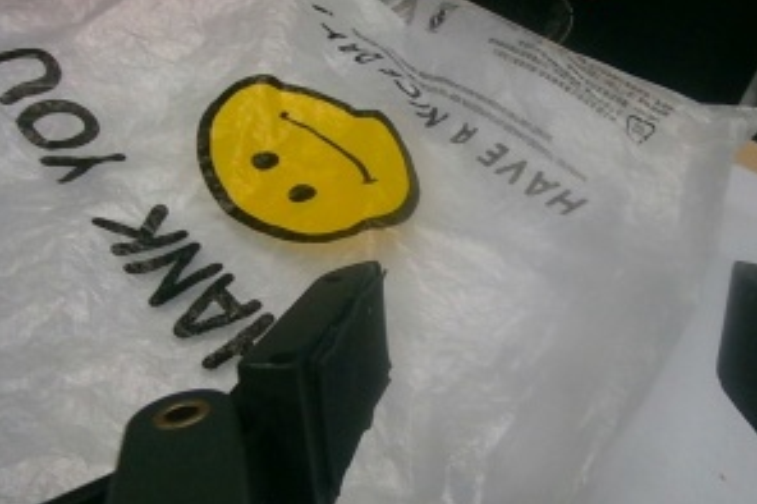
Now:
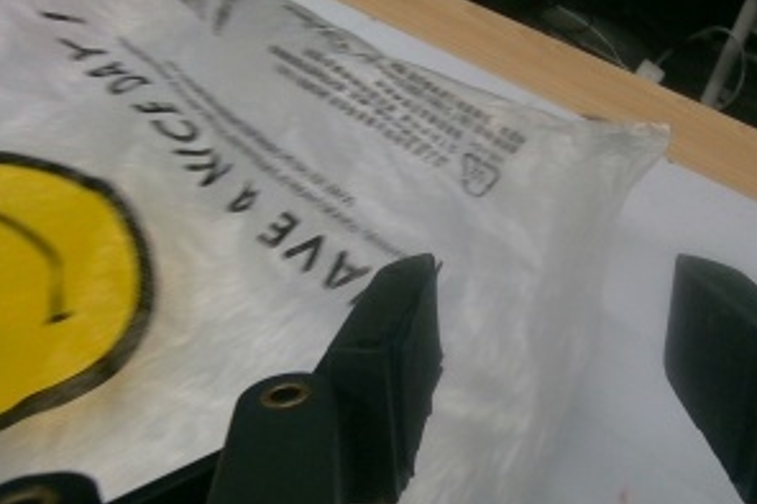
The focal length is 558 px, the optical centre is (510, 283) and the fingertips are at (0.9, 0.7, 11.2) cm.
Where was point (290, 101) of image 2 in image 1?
[505, 72]
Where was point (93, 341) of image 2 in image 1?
[387, 200]
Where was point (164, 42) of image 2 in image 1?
[384, 35]
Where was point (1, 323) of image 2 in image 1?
[319, 185]
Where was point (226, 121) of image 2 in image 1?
[447, 85]
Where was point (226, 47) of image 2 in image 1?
[442, 39]
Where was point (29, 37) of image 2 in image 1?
[308, 19]
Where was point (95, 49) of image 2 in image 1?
[340, 34]
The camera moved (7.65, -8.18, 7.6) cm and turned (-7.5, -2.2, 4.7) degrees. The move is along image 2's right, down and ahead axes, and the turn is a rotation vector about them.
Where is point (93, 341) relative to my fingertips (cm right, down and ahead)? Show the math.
Match in image 1: (387, 200)
Lens distortion: small
With the camera's turn undone = (387, 200) rotated by (7.5, 2.2, -4.7) degrees = (397, 134)
Parallax in x = 397 - 93 = 304 px
Pixels from centre = 397 - 510 = -113 px
Depth = (focal length × move right - pixels from centre × move ahead) / parallax = (558 × 7.65 - (-113) × 7.6) / 304 = (4268.7 - (-858.8)) / 304 = 5127.5 / 304 = 16.9 cm
Right of the camera ≈ -12.8 cm
Down from the camera ≈ 1.8 cm
From the fingertips = (right, down, depth) - fingertips = (-12.8, 1.8, 16.9) - (0.9, 0.7, 11.2) = (-13.7, 1.1, 5.7) cm
Is that point where the fingertips would close? no
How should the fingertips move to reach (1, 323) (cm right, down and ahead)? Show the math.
Match in image 1: (319, 185)
Lens distortion: small
With the camera's turn undone = (319, 185) rotated by (7.5, 2.2, -4.7) degrees = (327, 125)
Parallax in x = 327 - 1 = 326 px
Pixels from centre = 327 - 510 = -183 px
Depth = (focal length × move right - pixels from centre × move ahead) / parallax = (558 × 7.65 - (-183) × 7.6) / 326 = (4268.7 - (-1390.8)) / 326 = 5659.5 / 326 = 17.4 cm
Right of the camera ≈ -16.1 cm
Down from the camera ≈ 1.3 cm
From the fingertips = (right, down, depth) - fingertips = (-16.1, 1.3, 17.4) - (0.9, 0.7, 11.2) = (-17.0, 0.6, 6.2) cm
Is that point where the fingertips would close? no
